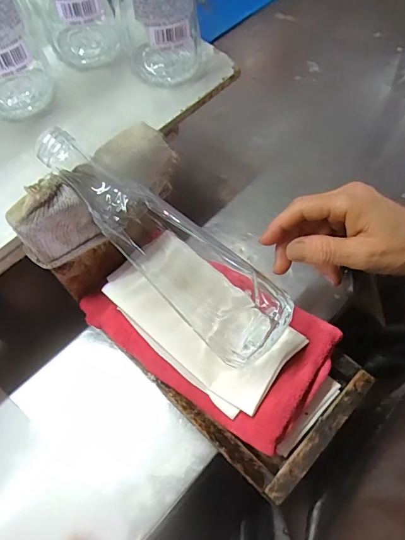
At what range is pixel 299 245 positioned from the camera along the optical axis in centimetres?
30.8

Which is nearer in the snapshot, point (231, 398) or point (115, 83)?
point (231, 398)

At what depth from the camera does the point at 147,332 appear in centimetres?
32.2

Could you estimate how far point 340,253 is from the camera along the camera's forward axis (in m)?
0.299

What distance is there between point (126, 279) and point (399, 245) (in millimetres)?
209

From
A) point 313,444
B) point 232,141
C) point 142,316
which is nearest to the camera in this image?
point 313,444

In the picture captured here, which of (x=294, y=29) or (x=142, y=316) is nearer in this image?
(x=142, y=316)

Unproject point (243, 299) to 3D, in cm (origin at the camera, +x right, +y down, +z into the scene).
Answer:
(3.3, 2.3, 32.3)

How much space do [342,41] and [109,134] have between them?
0.425m

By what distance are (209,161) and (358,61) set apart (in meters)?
0.280

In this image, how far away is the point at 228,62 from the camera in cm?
38.7

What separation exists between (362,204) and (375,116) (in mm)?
292

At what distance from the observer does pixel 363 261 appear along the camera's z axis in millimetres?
297

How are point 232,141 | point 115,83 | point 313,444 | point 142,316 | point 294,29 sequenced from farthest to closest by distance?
point 294,29 > point 232,141 > point 115,83 > point 142,316 > point 313,444

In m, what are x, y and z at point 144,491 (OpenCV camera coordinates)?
(-0.045, 0.172, 0.316)

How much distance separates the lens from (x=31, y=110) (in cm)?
35.6

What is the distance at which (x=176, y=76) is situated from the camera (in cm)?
37.3

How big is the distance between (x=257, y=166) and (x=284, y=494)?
34.8cm

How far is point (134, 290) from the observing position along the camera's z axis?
33.2 centimetres

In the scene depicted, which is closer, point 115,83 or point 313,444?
point 313,444

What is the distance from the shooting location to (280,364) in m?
0.305

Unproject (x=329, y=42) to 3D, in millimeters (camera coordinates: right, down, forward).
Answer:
(180, -323, 580)

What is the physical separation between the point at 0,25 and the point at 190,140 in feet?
0.761
